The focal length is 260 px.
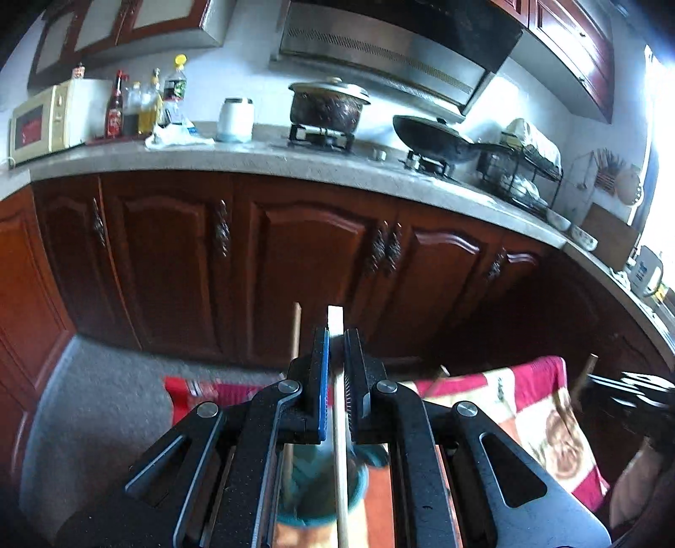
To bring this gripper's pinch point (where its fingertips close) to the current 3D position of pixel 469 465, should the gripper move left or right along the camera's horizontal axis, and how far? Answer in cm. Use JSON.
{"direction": "right", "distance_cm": 3.5}

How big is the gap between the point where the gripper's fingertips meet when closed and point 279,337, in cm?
72.6

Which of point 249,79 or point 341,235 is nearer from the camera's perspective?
point 341,235

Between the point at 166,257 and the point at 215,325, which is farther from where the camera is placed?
the point at 215,325

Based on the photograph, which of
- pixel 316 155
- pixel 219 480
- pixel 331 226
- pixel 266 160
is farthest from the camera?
pixel 331 226

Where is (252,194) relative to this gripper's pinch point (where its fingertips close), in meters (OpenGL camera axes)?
(-0.184, 0.219, -0.416)

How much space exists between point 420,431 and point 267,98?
1.145 metres

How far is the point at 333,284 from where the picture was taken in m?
0.721

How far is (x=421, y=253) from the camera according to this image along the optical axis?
699 millimetres

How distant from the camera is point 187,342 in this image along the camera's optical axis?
30.88 inches

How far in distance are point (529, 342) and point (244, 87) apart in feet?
5.325

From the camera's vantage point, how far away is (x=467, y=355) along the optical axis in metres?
1.055

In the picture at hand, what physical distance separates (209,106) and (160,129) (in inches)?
17.02

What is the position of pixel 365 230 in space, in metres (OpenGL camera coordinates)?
(0.078, 0.114, -0.641)

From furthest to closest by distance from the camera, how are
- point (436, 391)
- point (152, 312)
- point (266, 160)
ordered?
point (152, 312)
point (266, 160)
point (436, 391)

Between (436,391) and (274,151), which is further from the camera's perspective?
(274,151)

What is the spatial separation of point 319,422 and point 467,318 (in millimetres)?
981

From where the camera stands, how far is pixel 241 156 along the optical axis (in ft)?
1.570

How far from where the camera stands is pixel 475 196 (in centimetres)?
66.8

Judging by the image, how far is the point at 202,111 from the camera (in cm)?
83.4

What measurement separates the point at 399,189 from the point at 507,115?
103.4cm

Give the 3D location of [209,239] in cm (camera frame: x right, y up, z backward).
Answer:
(-31.1, 9.2, -59.2)

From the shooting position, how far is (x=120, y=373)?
71.8 cm

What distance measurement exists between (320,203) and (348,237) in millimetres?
114

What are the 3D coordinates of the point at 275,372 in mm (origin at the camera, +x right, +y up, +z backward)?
(-224, -369, -931)

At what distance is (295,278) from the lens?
69.5 cm

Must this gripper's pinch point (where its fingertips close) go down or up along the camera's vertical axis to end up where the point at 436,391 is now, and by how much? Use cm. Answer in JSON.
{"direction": "down", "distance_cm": 15.1}
